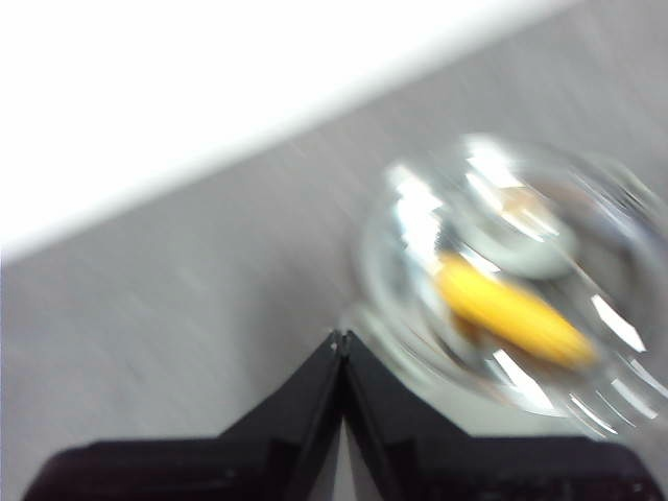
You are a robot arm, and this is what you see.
Between the corn @ (508, 310) and pixel (5, 94), the one that comes first in depth is the corn @ (508, 310).
In camera coordinates, pixel (451, 265) has a depth of 18 inches.
The z-distance from the camera to pixel (225, 128) is 28 inches.
The distance separating pixel (223, 384) and the corn @ (508, 310) is roughly 12 inches.
From pixel (5, 94) to pixel (611, 73) it is 32 inches.
From the camera's viewpoint, the farther of pixel (597, 236) and pixel (372, 121) is pixel (372, 121).
A straight line from pixel (225, 128) to pixel (372, 121) would be 9 inches long.
The range from the camera to pixel (611, 73) is 28 inches.
